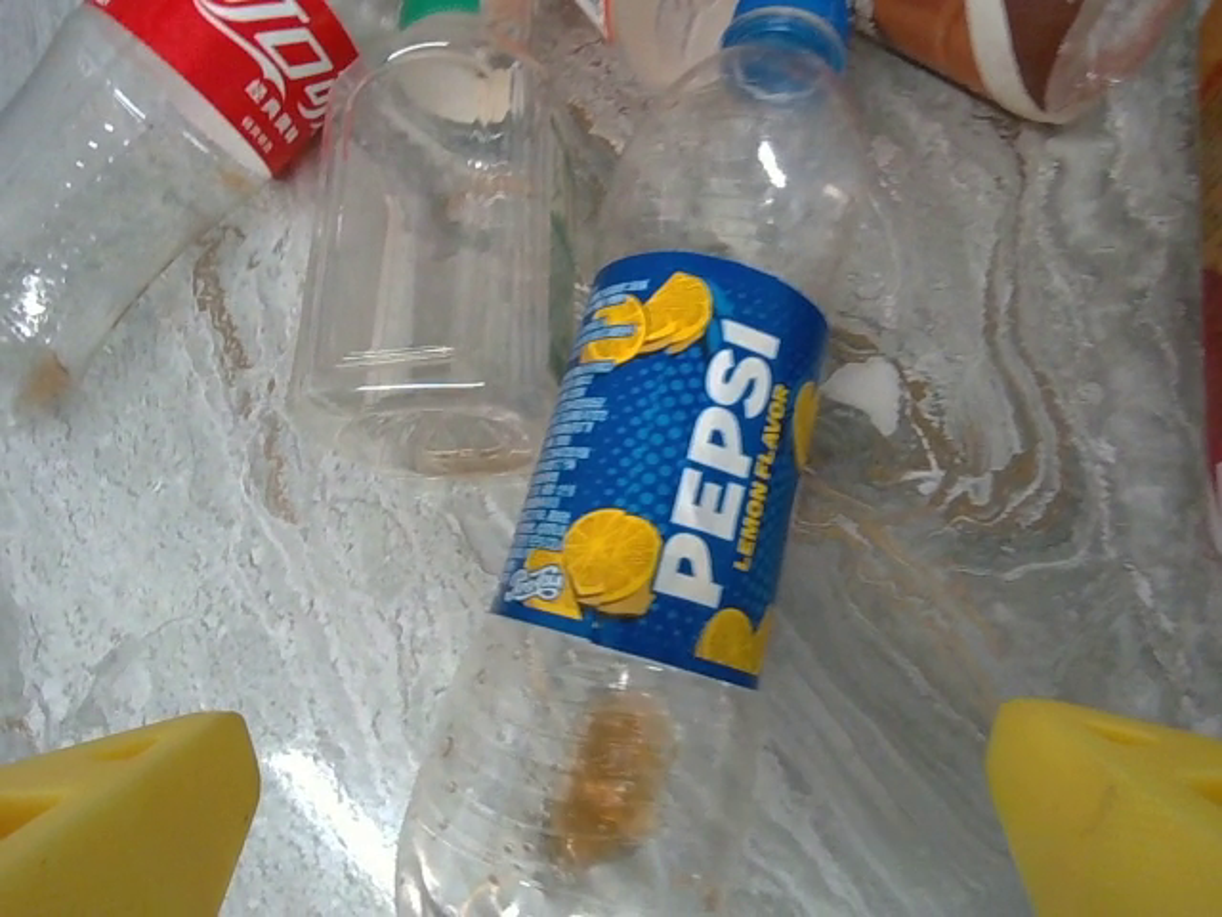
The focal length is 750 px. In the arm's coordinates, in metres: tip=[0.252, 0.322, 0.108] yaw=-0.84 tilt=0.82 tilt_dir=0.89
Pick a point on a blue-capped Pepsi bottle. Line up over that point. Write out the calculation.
Blue-capped Pepsi bottle: at (587, 778)
Where the gripper would land: (660, 740)
Gap right in the image ≈ -0.013 m
Gap up in the image ≈ -0.006 m
Image right, in the arm's axes = (cos(yaw), sin(yaw)) = (cos(-0.84), sin(-0.84)) = (0.667, -0.745)
Image up, in the arm's axes = (-sin(yaw), cos(yaw)) = (0.745, 0.667)
Move = gap right × image right + gap up × image up = -0.013 × (0.667, -0.745) + (-0.006) × (0.745, 0.667) = (-0.013, 0.006) m
Goal = tip + move = (0.252, 0.322) + (-0.013, 0.006) = (0.239, 0.328) m
Distance to move = √((-0.013)² + 0.006²) = 0.014 m
Already lined up (within 0.02 m)? 0.014 < 0.02, so yes
